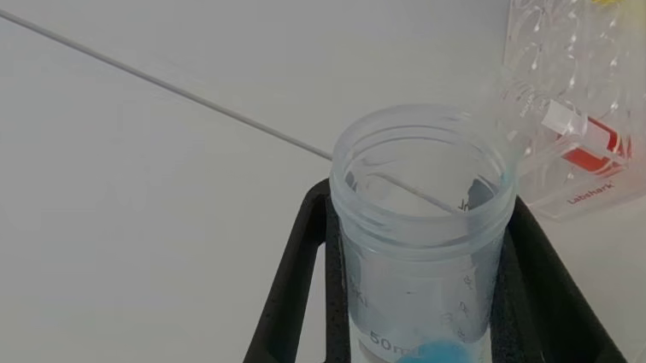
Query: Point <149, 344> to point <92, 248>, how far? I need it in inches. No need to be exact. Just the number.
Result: 3
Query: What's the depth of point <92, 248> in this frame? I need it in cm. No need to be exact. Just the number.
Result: 34
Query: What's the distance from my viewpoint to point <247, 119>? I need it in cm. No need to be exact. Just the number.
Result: 41
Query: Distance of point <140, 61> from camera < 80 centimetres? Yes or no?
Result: yes
